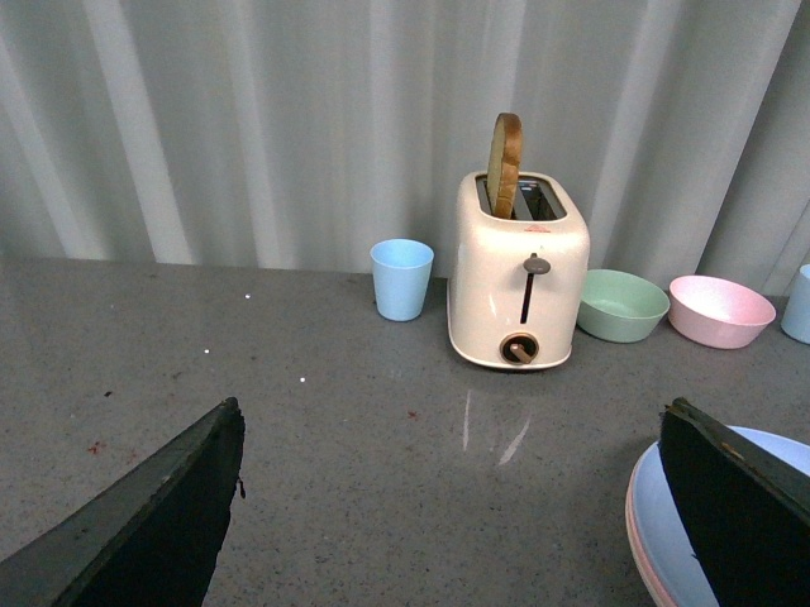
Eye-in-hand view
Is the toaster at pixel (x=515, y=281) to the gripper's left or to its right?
right
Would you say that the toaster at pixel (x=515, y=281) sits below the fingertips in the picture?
no
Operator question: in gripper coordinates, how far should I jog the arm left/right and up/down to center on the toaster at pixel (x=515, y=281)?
right: 10.0 cm, then down: 15.1 cm
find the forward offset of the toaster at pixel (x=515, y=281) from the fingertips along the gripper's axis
about 36.2 cm
